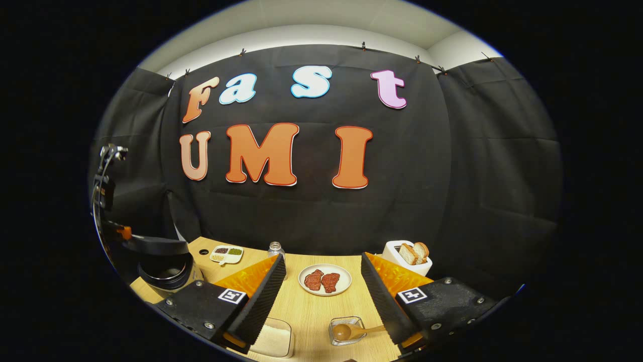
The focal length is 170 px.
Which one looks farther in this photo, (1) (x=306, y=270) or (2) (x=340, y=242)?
(2) (x=340, y=242)

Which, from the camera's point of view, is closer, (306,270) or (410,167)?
(306,270)

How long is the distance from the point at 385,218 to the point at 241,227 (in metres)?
0.76

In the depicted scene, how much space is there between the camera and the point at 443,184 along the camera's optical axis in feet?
2.34

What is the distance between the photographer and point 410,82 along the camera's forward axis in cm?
65.6

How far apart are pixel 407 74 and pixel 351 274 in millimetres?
1242

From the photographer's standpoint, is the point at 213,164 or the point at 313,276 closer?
the point at 313,276

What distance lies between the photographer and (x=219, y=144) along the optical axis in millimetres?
668

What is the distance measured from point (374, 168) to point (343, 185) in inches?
6.81

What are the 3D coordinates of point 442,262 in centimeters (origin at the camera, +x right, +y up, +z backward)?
(65.8, -48.7, -59.6)

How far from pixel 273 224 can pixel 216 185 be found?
1.266 feet

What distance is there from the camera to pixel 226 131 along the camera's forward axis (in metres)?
0.66

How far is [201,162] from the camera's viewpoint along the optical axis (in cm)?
68.0

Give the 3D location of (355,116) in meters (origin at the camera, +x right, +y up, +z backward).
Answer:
(0.154, 0.361, -0.684)

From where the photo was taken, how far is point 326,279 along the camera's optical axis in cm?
51.6

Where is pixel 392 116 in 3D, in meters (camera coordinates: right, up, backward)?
(0.346, 0.385, -0.688)

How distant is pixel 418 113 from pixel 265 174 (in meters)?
0.88

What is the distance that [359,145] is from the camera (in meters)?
0.70

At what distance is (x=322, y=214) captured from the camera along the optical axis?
0.74 m

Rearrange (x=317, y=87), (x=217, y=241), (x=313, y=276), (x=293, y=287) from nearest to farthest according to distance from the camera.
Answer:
(x=293, y=287) → (x=313, y=276) → (x=317, y=87) → (x=217, y=241)

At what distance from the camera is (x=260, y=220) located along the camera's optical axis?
2.441ft

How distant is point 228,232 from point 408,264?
87.8 cm

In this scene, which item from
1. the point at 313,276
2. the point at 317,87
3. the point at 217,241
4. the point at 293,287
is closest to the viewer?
the point at 293,287
